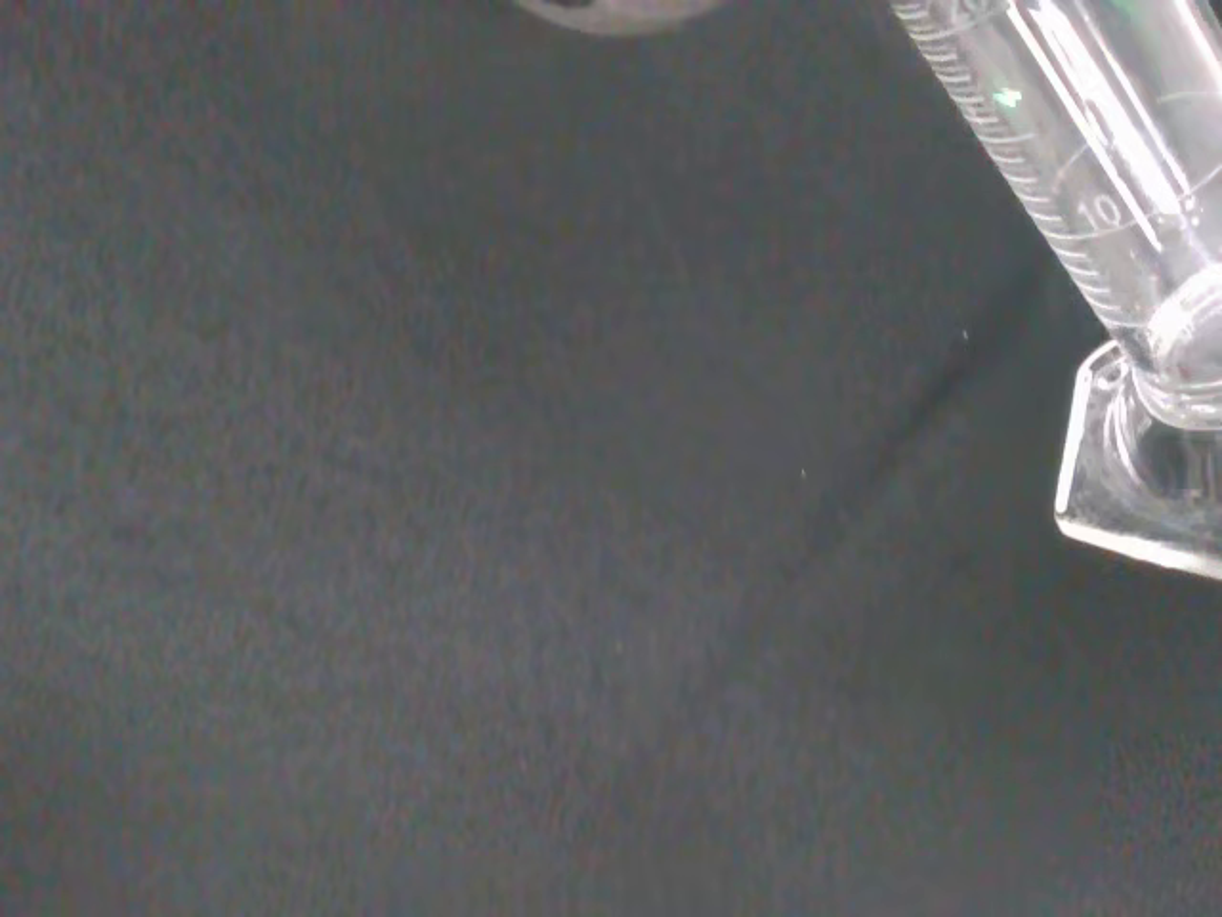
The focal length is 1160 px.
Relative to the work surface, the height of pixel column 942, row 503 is 0 centimeters.
